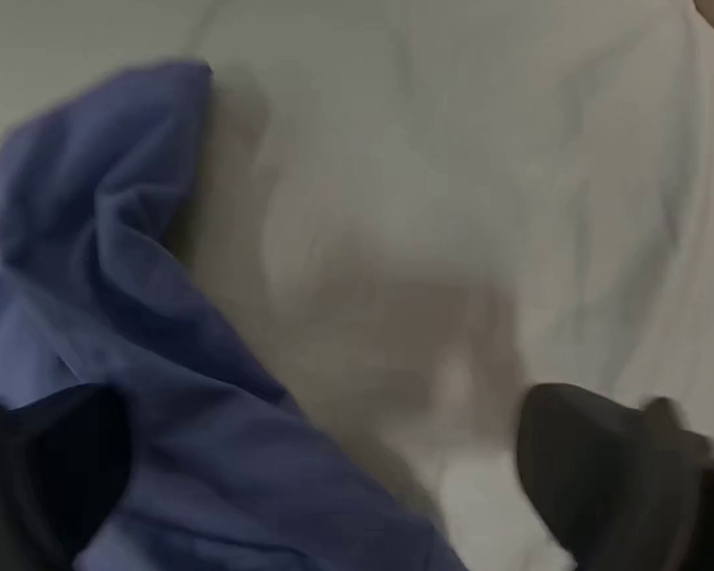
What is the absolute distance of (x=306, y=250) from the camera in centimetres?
10.4

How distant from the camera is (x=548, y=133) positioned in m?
0.12

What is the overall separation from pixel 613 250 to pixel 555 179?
32mm

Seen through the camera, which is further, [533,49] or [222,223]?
[533,49]

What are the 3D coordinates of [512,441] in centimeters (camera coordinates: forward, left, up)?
(9.8, -4.5, -4.6)

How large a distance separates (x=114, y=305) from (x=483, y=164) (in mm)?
120

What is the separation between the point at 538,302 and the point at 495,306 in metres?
0.01

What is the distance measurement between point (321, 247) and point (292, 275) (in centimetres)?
1.1

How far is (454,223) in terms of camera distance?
10.8 cm

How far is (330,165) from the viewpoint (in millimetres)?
109

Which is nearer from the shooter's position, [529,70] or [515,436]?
[515,436]

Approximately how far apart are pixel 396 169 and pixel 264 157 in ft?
0.14

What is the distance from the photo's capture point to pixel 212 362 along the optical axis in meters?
0.09

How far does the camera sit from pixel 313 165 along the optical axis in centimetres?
10.9

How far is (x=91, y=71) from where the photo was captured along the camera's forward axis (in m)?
0.11

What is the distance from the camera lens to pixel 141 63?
0.369ft

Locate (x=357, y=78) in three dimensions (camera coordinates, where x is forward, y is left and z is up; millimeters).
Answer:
(116, -1, 71)

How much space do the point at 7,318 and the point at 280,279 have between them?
98 millimetres

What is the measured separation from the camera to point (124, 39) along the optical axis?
0.377 ft

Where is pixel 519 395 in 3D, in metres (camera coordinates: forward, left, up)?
(0.101, -0.047, -0.033)
